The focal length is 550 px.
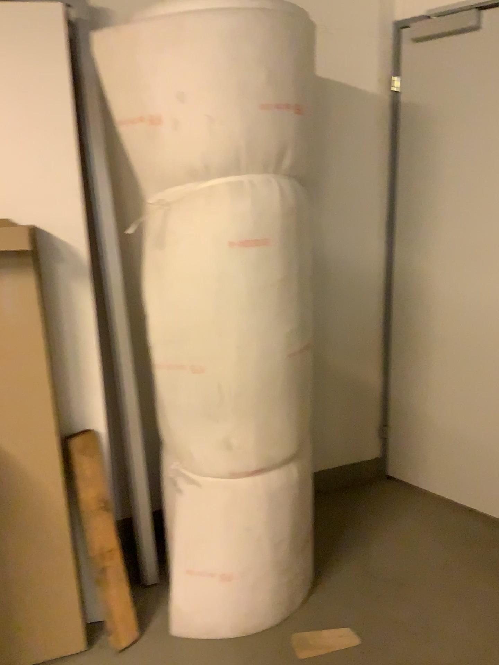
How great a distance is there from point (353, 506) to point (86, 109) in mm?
2048

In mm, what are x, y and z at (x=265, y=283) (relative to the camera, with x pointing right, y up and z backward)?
(50, 126, -1663)

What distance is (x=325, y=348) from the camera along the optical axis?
8.55 feet

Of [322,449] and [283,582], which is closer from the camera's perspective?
[283,582]

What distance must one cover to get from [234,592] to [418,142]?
74.8 inches

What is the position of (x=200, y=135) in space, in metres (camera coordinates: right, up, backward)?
(-0.13, 0.52, -1.50)

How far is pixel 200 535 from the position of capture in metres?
1.85

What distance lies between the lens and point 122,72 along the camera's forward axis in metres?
1.51

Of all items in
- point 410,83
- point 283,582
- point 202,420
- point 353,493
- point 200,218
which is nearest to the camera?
point 200,218

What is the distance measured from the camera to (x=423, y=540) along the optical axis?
237 centimetres

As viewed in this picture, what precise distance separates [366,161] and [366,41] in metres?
0.48

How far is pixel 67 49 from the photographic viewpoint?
183 centimetres

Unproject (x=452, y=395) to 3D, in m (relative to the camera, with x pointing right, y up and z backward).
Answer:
(0.90, -0.31, -2.46)

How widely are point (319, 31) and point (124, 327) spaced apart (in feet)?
4.65

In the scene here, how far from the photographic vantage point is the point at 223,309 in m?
1.63

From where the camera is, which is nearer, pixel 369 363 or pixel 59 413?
pixel 59 413

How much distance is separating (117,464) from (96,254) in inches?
31.7

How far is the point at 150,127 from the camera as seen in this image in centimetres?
153

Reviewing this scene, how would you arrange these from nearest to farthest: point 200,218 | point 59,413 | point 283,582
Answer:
point 200,218 → point 59,413 → point 283,582

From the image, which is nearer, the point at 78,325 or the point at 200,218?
the point at 200,218

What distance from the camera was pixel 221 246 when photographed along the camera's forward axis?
62.2 inches

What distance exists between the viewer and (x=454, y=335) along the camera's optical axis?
2391 mm

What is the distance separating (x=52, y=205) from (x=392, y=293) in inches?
60.9
